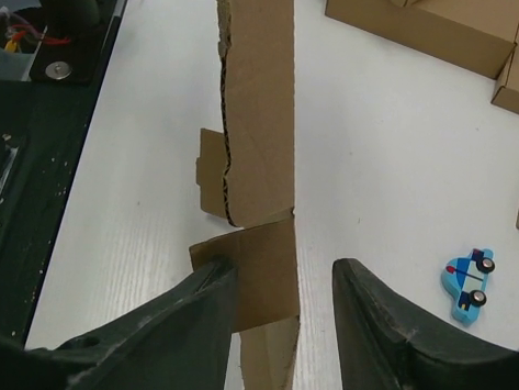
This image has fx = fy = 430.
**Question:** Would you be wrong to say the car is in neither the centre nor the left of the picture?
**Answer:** no

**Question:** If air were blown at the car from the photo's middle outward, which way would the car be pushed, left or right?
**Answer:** right

